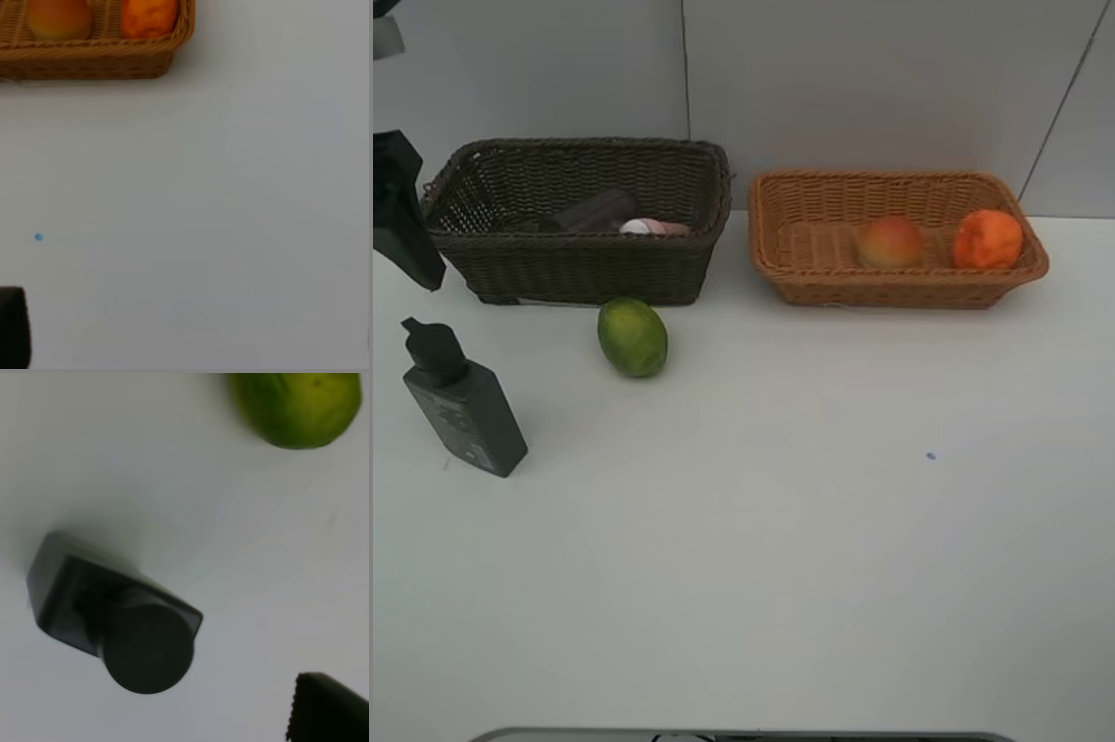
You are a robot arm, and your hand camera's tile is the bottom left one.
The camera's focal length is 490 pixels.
Should the end effector go left or right so it's aligned with the lime @ x=297, y=406? Horizontally, the lime @ x=297, y=406 is offset from the gripper to the right.
Going 0.3 m along the direction the fingers point: short of the lime @ x=297, y=406 still? Answer yes or no. no
In this camera frame, is the lime @ x=297, y=406 above or below where the gripper is pointing, i.e. should it move up or down? Per the wrist feed, pointing the jaws at the lime @ x=297, y=406 needs a move up.
